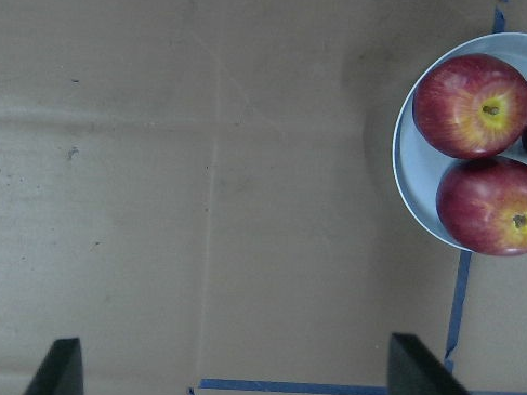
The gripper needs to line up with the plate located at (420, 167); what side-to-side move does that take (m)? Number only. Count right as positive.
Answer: 0.175
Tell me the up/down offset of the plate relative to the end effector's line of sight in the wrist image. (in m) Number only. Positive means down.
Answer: -0.031
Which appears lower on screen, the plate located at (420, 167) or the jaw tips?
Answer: the jaw tips
